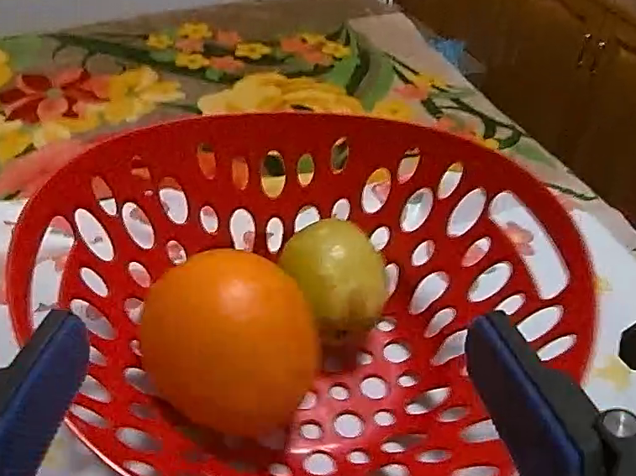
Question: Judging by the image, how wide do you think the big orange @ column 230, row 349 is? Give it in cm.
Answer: 7.6 cm.

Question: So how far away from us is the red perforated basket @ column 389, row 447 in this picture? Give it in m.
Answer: 0.219 m.

